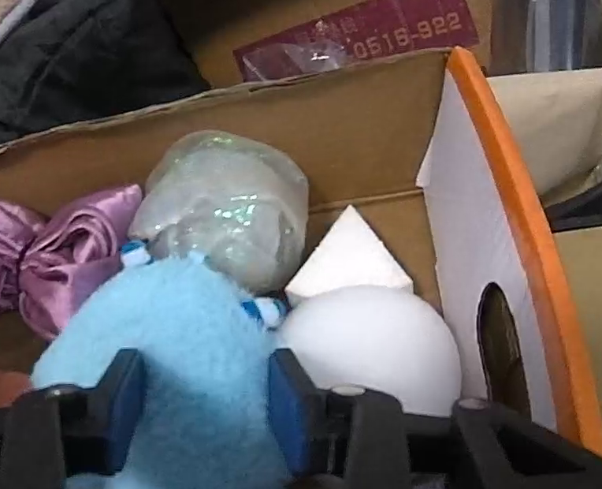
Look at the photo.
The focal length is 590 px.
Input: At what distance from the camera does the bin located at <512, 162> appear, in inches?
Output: about 5.8 inches
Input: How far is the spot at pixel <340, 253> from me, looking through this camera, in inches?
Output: about 7.8 inches
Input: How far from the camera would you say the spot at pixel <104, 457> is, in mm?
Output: about 92 millimetres
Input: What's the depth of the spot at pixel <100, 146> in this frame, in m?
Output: about 0.208 metres
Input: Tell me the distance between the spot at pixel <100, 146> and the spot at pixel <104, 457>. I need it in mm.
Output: about 144 millimetres
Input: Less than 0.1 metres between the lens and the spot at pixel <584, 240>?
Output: nope
